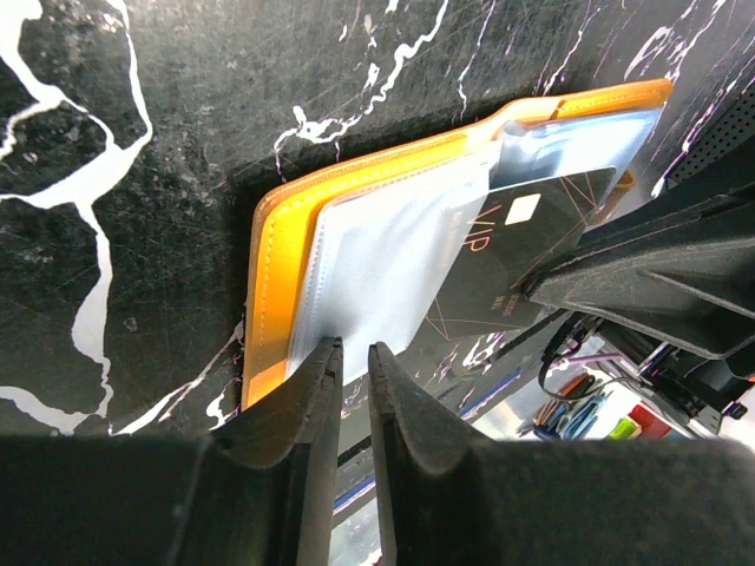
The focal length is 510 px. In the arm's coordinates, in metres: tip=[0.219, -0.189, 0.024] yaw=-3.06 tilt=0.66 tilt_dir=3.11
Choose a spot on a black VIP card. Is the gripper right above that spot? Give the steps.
Black VIP card: pixel (526, 226)
Going straight down, the gripper lands at: (342, 337)
Offset right in the image ≈ 0.065 m
Offset up in the image ≈ 0.014 m
Image right, in the arm's axes = (cos(yaw), sin(yaw)) = (cos(-3.06), sin(-3.06)) = (-0.997, -0.082)
Image up, in the arm's axes = (-sin(yaw), cos(yaw)) = (0.082, -0.997)
Move = offset right * image right + offset up * image up = 0.065 * (-0.997, -0.082) + 0.014 * (0.082, -0.997) = (-0.064, -0.019) m
Target = tip + move = (0.219, -0.189) + (-0.064, -0.019) = (0.155, -0.208) m
Distance to move = sqrt((-0.064)^2 + (-0.019)^2) = 0.067 m
Lined up (within 0.02 m)? 0.067 >= 0.02, so no
